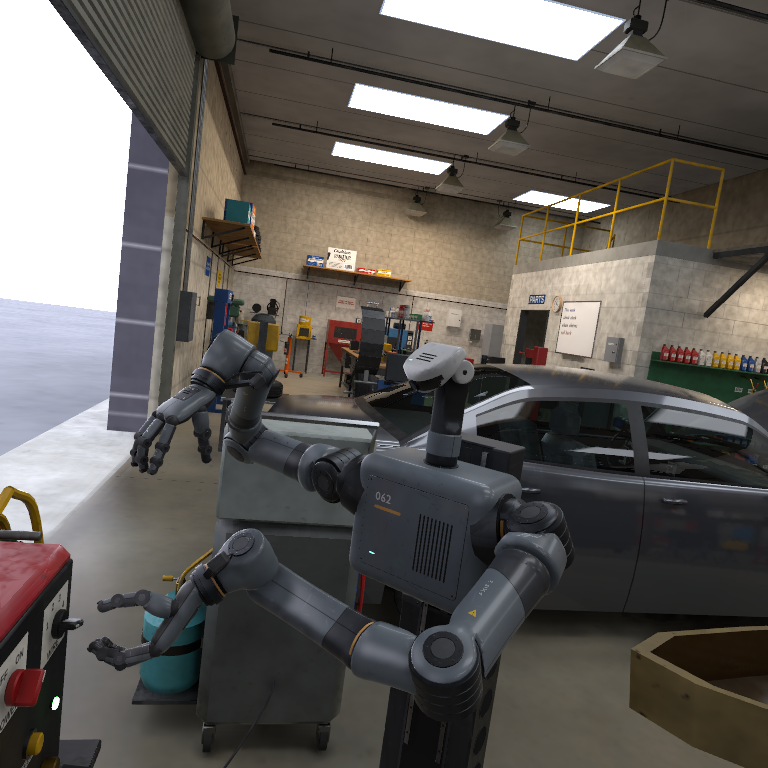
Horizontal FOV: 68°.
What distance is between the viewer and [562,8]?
591.9 centimetres

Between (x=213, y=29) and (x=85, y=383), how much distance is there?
18.749ft

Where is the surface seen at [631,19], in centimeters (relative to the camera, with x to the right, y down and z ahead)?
(237.4, -349.6, 548.2)

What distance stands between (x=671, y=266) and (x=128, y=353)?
22.657 ft

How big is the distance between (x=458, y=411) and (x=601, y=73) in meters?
7.779

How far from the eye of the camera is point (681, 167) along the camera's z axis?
1035.4 cm

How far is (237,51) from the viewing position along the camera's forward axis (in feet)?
26.183

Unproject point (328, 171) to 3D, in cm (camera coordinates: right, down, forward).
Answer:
(-136.3, -521.9, 1403.8)

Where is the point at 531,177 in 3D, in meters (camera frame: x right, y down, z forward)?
(3.160, -4.424, 12.246)

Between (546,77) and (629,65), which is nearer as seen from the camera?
(629,65)

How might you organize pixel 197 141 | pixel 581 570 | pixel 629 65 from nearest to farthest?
pixel 581 570
pixel 629 65
pixel 197 141

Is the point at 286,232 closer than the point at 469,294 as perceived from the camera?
Yes

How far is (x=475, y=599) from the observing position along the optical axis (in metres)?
0.805

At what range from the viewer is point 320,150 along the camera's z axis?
484.72 inches

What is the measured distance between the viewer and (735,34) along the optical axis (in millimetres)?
5997

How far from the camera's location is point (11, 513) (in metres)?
3.735

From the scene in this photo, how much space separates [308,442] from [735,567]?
8.481 ft

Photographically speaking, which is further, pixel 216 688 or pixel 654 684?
pixel 216 688

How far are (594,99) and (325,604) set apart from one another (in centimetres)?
889.1

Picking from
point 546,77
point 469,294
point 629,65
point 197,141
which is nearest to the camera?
point 629,65

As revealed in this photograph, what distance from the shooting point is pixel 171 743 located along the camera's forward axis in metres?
2.004

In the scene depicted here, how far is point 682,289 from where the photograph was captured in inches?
305.71

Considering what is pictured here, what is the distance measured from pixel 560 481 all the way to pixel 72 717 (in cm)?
228.4
